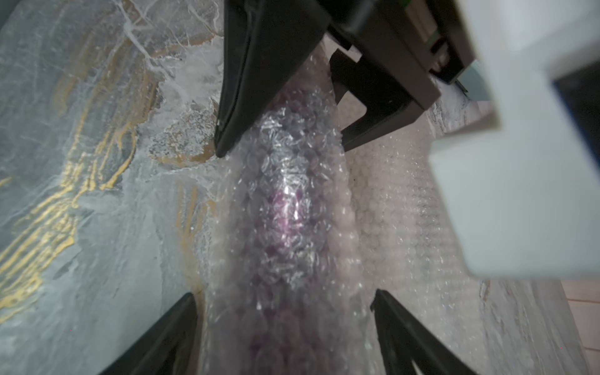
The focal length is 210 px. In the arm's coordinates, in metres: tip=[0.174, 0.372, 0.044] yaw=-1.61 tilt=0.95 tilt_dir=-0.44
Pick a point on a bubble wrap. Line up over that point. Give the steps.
Bubble wrap: at (288, 186)
Where the gripper would land: (264, 298)
Offset right in the picture ~ -0.011 m, after correcting for the viewing angle (in raw pixels, the point is right of the landing spot)
Offset up in the picture ~ 0.046 m
Picture right, in the arm's axes = (cos(yaw), sin(yaw)) = (cos(-1.61), sin(-1.61)) = (-0.039, -0.999)
Picture up, in the arm's axes = (-sin(yaw), cos(yaw)) = (0.999, -0.039)
Move = offset right * picture right + offset up * picture up = -0.011 * (-0.039, -0.999) + 0.046 * (0.999, -0.039) = (0.046, 0.009) m
Target = tip + move = (0.174, 0.372) + (0.046, 0.009) = (0.220, 0.381) m
Length of the move = sqrt(0.046**2 + 0.009**2) = 0.047 m
Already lined up (within 0.02 m)? 0.047 >= 0.02, so no
